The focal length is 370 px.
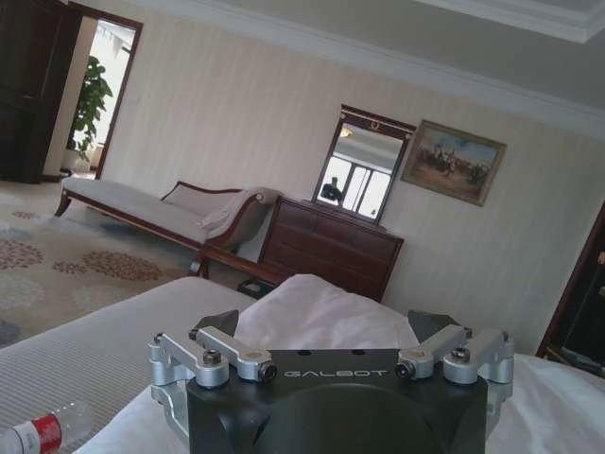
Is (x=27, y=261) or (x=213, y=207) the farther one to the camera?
(x=213, y=207)

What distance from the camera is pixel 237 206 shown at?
3126 mm

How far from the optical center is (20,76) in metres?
3.755

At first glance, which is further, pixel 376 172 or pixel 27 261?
pixel 376 172

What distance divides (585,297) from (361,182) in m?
2.211

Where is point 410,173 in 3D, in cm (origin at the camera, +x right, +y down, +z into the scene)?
(101.8, -56.3, 357.9)

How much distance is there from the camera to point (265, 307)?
44.50 inches

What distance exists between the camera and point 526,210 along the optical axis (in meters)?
3.441

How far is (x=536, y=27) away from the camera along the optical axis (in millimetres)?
2438

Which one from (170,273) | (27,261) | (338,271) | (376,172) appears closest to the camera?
(27,261)

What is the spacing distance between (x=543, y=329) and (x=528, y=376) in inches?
98.52

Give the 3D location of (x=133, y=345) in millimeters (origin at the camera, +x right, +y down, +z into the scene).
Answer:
(-486, 322, 1053)

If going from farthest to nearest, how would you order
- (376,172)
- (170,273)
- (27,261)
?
(376,172) → (170,273) → (27,261)

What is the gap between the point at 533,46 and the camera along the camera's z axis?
2657 mm

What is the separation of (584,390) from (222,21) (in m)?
4.082

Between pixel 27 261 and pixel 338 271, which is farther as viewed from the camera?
pixel 338 271

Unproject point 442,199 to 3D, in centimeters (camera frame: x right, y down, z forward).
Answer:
(131.8, -31.6, 355.3)

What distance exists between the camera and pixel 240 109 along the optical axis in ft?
12.491

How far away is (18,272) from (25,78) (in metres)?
2.749

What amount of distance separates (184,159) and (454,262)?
2923 mm

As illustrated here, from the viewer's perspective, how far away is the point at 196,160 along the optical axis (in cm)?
391.4

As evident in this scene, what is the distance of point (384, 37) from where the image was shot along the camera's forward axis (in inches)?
128.12

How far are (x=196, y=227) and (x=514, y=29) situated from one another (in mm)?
2810
